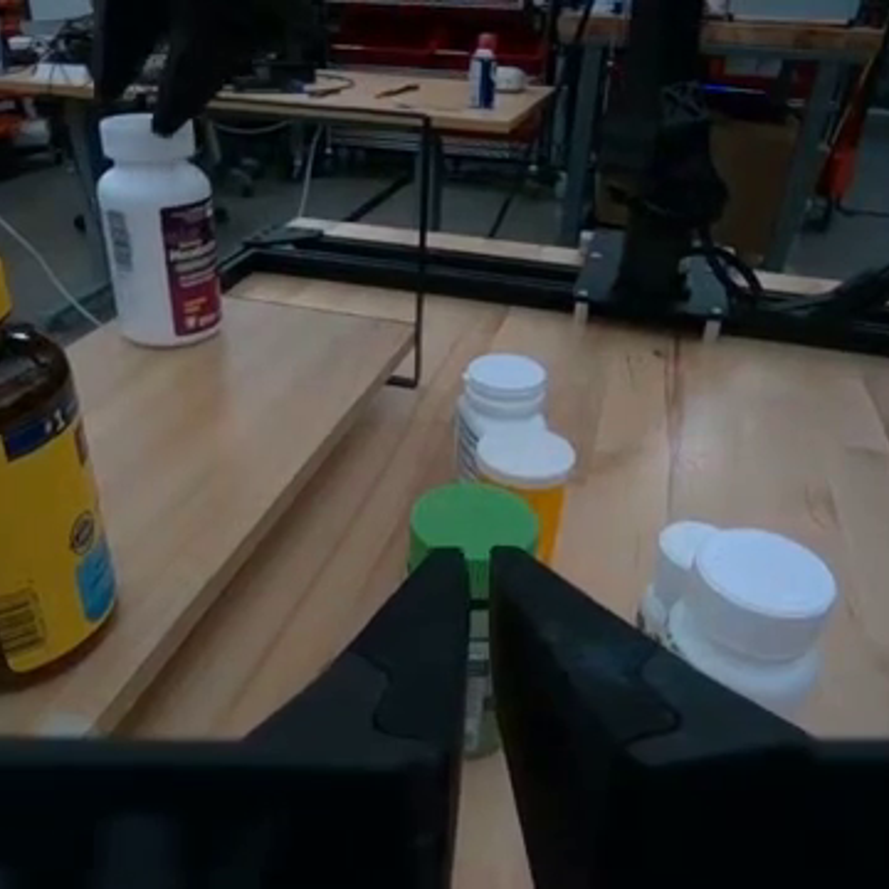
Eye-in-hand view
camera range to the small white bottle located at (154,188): 45 cm
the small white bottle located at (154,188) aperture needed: 6 cm
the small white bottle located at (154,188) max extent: 13 cm
